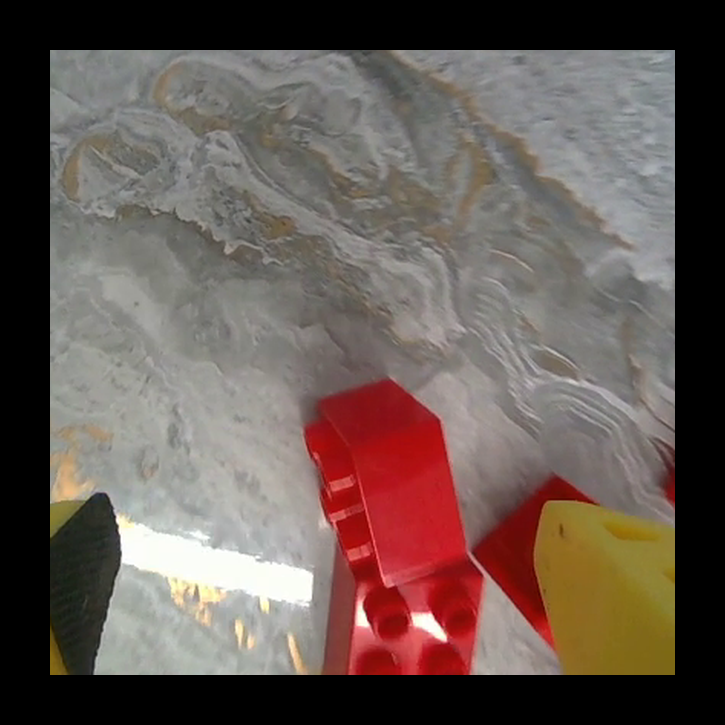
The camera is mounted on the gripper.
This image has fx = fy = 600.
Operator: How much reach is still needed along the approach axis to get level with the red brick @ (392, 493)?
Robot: 2.3 cm.
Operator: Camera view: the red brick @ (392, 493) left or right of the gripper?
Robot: Right.
